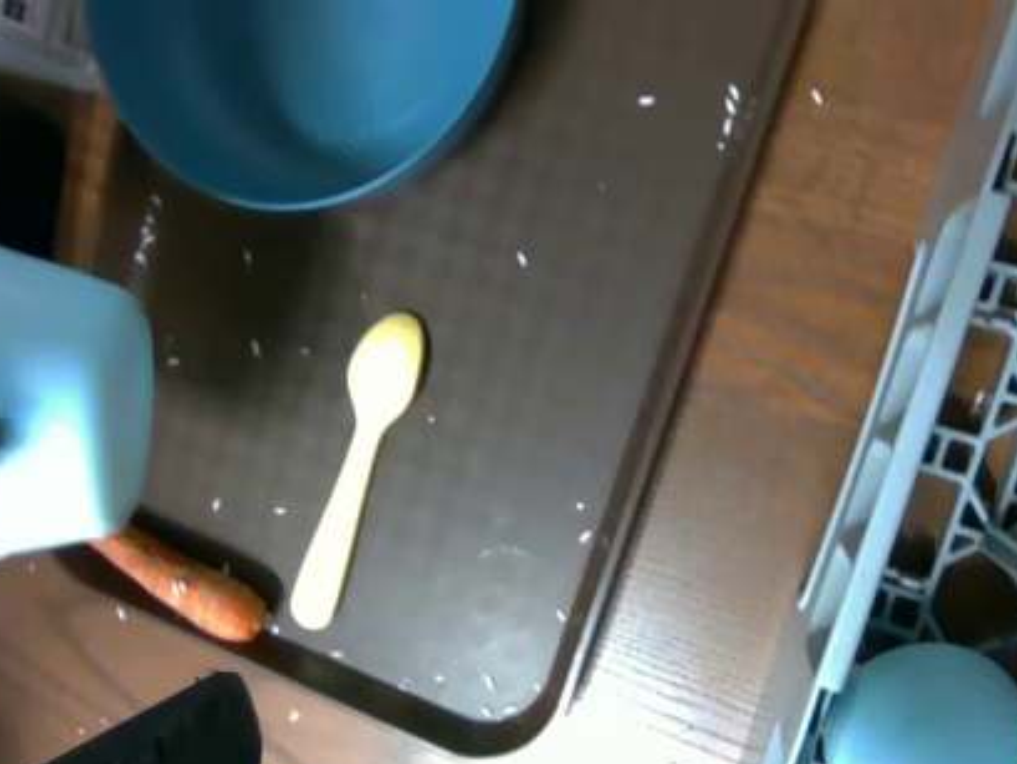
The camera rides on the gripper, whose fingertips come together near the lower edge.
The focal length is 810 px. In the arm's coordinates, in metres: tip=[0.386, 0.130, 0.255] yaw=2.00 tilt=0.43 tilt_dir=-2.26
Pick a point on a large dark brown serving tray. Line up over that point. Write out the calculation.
Large dark brown serving tray: pixel (545, 247)
Where the gripper would land: (749, 500)
Offset right in the picture ≈ -0.092 m
Offset up in the picture ≈ 0.111 m
Picture right, in the arm's axes = (cos(yaw), sin(yaw)) = (cos(2.00), sin(2.00)) = (-0.416, 0.909)
Picture up, in the arm's axes = (-sin(yaw), cos(yaw)) = (-0.909, -0.416)
Move = offset right × picture right + offset up × picture up = -0.092 × (-0.416, 0.909) + 0.111 × (-0.909, -0.416) = (-0.063, -0.130) m
Target = tip + move = (0.386, 0.130) + (-0.063, -0.130) = (0.323, 0.000) m
Length of the move = √((-0.063)² + (-0.130)²) = 0.144 m
Already lined up (within 0.02 m)? 0.144 ≥ 0.02, so no
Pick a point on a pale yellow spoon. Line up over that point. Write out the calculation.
Pale yellow spoon: pixel (391, 352)
Where the gripper would land: (749, 500)
Offset right in the picture ≈ -0.165 m
Offset up in the picture ≈ 0.065 m
Picture right, in the arm's axes = (cos(yaw), sin(yaw)) = (cos(2.00), sin(2.00)) = (-0.416, 0.909)
Picture up, in the arm's axes = (-sin(yaw), cos(yaw)) = (-0.909, -0.416)
Move = offset right × picture right + offset up × picture up = -0.165 × (-0.416, 0.909) + 0.065 × (-0.909, -0.416) = (0.010, -0.177) m
Target = tip + move = (0.386, 0.130) + (0.010, -0.177) = (0.396, -0.047) m
Length of the move = √(0.010² + (-0.177)²) = 0.177 m
Already lined up (within 0.02 m)? 0.177 ≥ 0.02, so no
